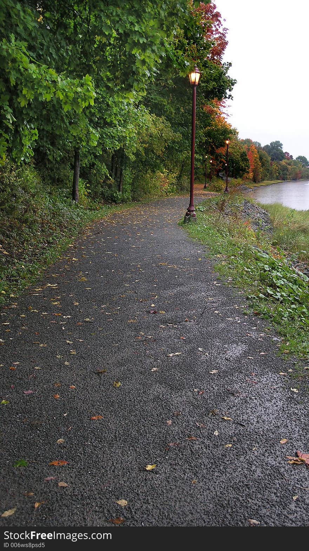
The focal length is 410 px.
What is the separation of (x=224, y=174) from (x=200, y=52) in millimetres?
32492

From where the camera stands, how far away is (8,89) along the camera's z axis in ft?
21.2

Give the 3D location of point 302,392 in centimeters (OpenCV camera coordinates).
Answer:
(133, 105, 370)

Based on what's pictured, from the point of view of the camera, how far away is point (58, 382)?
3881 millimetres

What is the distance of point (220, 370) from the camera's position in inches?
163

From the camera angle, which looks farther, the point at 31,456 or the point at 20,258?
the point at 20,258

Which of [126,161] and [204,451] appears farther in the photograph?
[126,161]

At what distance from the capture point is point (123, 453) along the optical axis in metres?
2.90

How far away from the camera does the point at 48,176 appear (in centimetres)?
1602

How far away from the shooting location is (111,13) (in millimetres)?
5578

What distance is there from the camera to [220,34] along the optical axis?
2969 centimetres

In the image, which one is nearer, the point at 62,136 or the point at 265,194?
the point at 62,136

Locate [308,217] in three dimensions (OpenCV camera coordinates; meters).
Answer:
(7.86, -2.95, 21.11)

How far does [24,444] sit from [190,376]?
1681mm

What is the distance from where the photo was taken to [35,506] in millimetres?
2412

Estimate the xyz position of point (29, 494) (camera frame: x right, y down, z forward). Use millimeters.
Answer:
(-758, 1332, 2506)

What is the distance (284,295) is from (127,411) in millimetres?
3890

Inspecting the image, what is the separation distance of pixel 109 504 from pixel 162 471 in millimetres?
432

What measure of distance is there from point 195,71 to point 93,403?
494 inches

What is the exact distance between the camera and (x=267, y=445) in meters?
3.00

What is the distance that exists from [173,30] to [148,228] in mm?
7929
